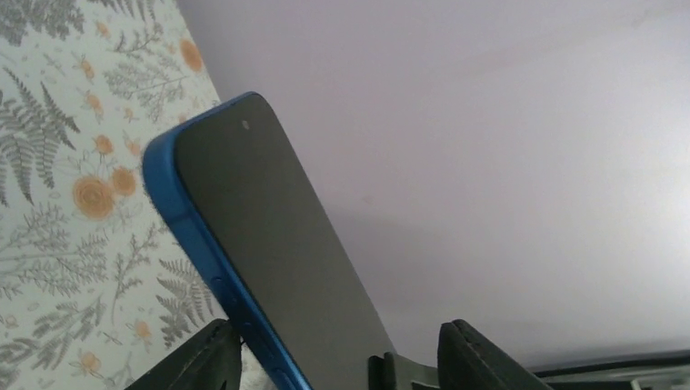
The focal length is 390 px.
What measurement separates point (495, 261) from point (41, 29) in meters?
0.705

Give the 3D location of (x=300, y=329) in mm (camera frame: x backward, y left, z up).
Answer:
(-101, 12, -35)

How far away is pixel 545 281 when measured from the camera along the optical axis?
0.706 meters

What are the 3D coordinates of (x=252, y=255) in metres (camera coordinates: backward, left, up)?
(-0.092, 0.022, -0.014)

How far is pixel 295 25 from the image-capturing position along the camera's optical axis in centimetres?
60.2

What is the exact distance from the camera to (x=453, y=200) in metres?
0.674

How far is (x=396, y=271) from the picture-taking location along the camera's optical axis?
0.746 metres

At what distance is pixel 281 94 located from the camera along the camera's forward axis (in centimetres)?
64.7

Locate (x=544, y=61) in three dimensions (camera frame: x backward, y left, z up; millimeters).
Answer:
(-571, -286, 192)

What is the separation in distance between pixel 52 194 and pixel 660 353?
3.138 ft

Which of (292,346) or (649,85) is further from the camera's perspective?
(649,85)

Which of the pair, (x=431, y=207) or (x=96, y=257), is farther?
(x=431, y=207)

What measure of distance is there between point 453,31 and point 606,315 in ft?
1.872

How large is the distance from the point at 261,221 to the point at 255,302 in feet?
0.081

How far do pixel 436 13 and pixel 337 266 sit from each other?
0.523 metres

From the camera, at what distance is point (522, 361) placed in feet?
2.562

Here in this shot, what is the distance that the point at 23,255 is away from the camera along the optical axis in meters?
0.280

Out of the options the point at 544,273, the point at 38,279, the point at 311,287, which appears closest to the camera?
the point at 311,287

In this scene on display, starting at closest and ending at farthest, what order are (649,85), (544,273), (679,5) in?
(679,5)
(649,85)
(544,273)

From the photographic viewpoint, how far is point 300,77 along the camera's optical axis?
632mm

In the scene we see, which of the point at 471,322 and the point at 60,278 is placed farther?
the point at 471,322

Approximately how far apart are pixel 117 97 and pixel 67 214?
147 mm

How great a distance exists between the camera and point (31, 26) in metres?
0.333
